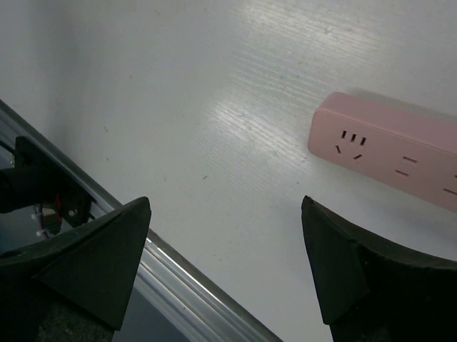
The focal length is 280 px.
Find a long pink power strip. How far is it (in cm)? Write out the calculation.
Position in the image: (403, 149)
Endpoints: (378, 180), (405, 113)
Apparent size = √((405 - 378)² + (180 - 113)²) = 72 px
True size ≈ 4.7 cm
Distance from the camera = focal length × true size / apparent size = 280 × 4.7 / 72 = 18.3 cm
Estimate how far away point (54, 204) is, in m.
0.446
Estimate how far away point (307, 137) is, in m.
0.234
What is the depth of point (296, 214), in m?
0.252
